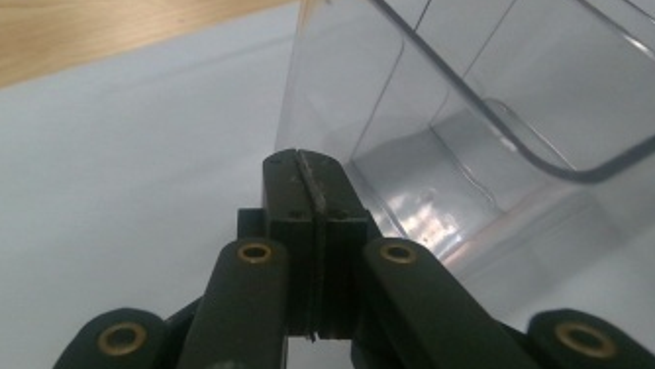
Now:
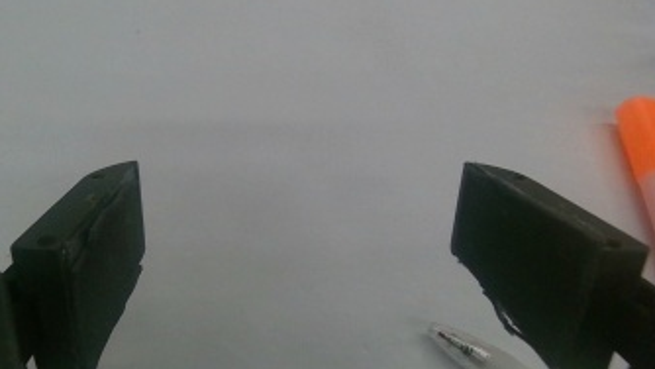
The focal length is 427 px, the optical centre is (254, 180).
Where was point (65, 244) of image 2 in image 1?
on the gripper
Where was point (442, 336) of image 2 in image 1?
out of view
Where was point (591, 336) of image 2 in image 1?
on the gripper
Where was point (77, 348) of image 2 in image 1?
on the gripper
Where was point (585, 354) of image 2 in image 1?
on the gripper
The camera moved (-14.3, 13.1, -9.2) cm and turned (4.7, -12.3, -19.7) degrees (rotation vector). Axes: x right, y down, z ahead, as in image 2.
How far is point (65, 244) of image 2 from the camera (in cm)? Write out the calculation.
In image 1: it moves with the camera, so can't triangulate
Estimated depth ≈ 6.4 cm
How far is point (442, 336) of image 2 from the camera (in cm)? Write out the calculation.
In image 1: out of view, so can't triangulate
Estimated depth ≈ 13.1 cm
